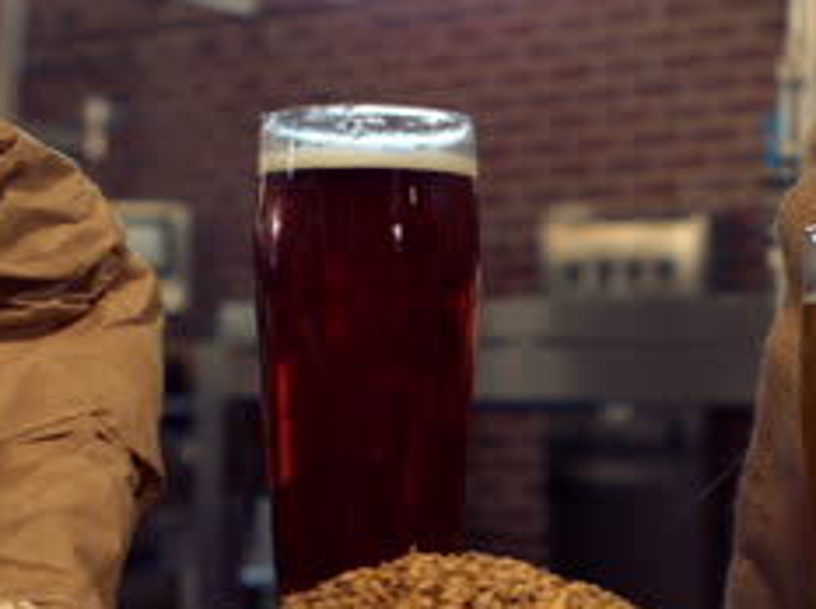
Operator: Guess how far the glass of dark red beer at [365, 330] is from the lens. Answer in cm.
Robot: 98.9 cm.
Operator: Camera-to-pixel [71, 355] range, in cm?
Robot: 95.7 cm.
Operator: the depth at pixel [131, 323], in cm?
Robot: 98.6 cm.
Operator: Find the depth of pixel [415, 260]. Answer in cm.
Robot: 99.6 cm.
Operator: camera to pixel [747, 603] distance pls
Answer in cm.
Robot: 112.4 cm.
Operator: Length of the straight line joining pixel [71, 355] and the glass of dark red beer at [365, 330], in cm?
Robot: 10.4 cm.
